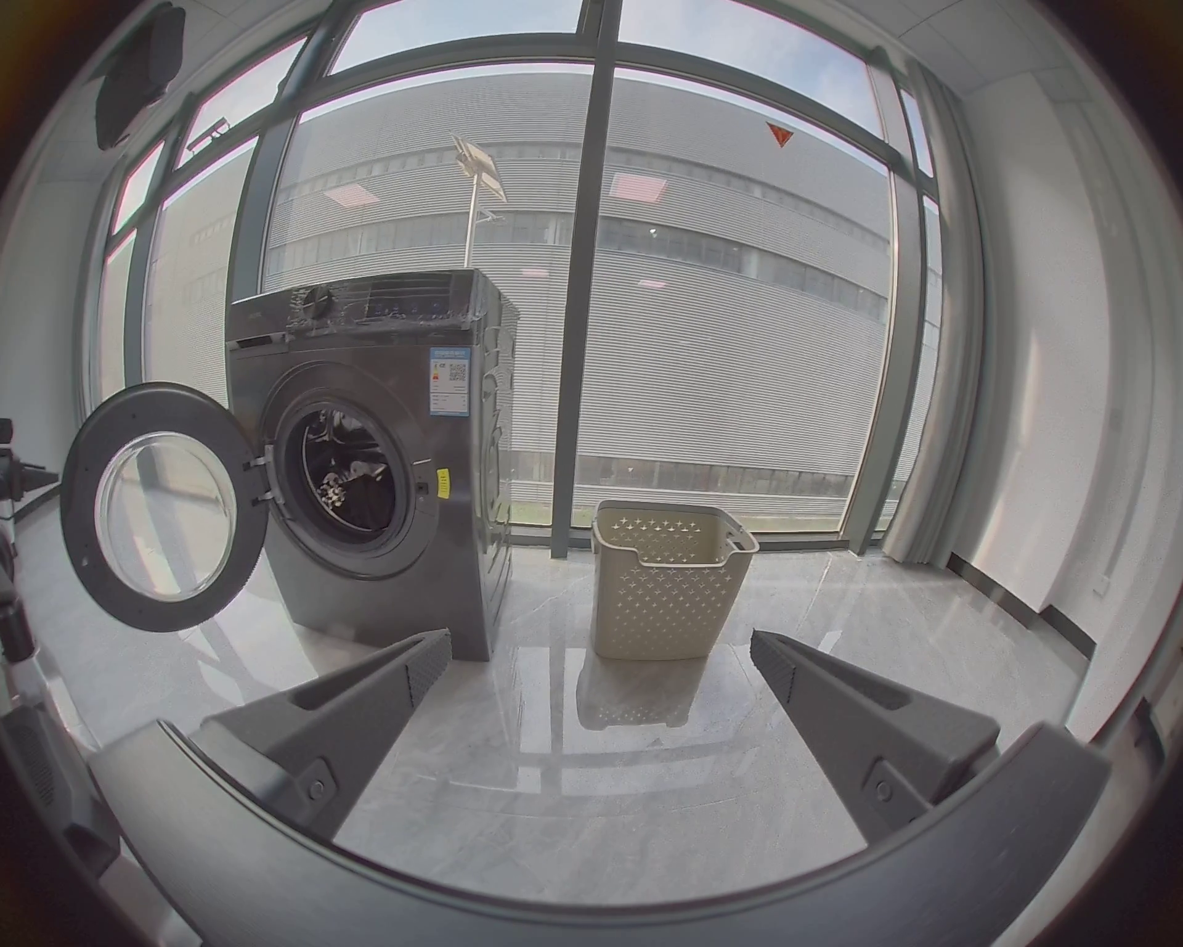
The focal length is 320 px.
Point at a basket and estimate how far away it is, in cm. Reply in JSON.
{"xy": [671, 619], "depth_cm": 70.0}
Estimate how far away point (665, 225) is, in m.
0.91
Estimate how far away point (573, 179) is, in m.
0.88
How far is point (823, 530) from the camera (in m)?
1.39
